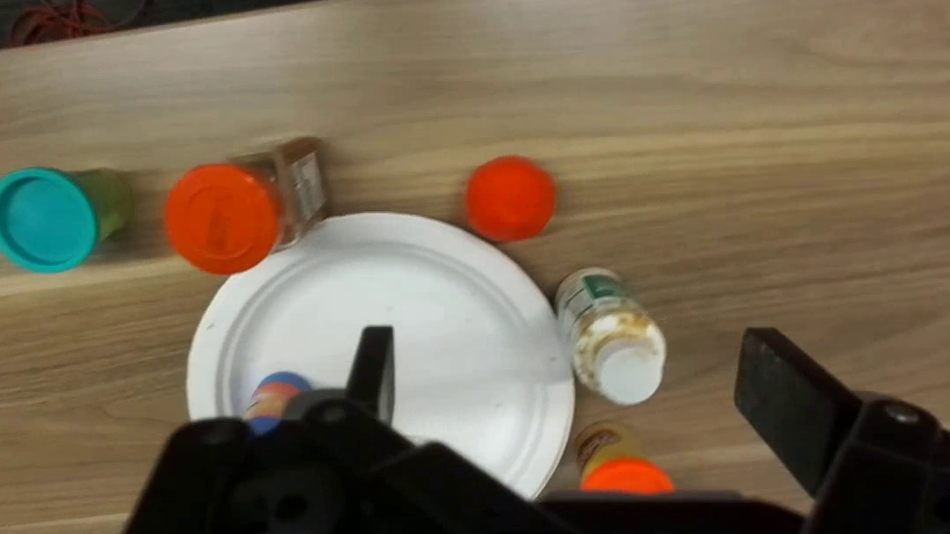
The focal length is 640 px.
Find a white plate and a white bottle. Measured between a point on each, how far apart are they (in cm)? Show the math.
White plate: pixel (387, 268), depth: about 36.1 cm
White bottle: pixel (610, 330), depth: about 29.1 cm
Offset across the image: about 11.0 cm
Depth offset = 36.1 - 29.1 = 7.0 cm
Total distance = sqrt(offset across the image^2 + depth offset^2) = sqrt(11.0^2 + 7.0^2) = 13.0 cm
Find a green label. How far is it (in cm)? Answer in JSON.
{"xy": [602, 286], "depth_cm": 33.1}
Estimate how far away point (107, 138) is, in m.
0.35
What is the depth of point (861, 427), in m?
0.11
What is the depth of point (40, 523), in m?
0.42
